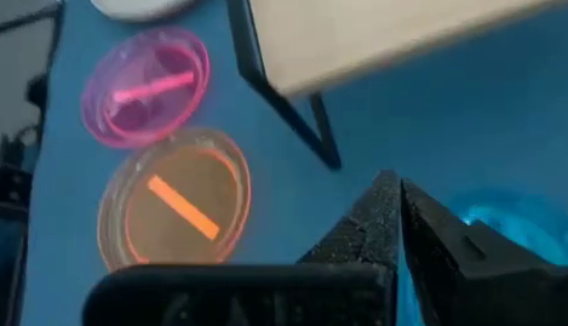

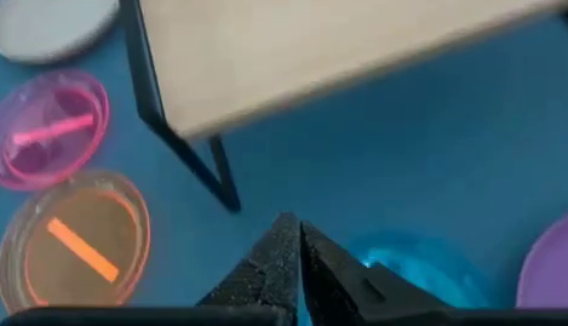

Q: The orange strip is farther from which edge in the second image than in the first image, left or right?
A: right
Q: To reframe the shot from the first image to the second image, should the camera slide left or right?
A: right
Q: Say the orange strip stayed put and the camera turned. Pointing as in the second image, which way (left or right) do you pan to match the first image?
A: left
